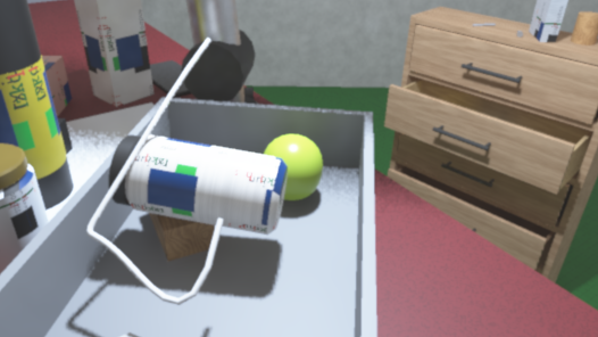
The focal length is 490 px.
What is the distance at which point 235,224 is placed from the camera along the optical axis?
0.42m

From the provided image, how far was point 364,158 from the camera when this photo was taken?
488mm

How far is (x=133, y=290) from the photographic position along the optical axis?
0.43 meters

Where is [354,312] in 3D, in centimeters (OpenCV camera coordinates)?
(4.6, 12.1, 41.2)

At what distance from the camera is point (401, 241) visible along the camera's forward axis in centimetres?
50.1

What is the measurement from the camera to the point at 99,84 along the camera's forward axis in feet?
2.53

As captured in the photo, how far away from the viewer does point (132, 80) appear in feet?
2.52

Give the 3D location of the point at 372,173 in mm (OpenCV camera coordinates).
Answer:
(69, 5, 465)

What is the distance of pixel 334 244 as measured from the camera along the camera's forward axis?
0.49 m

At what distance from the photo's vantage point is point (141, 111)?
747mm

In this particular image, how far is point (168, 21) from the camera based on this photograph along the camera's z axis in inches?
107.28
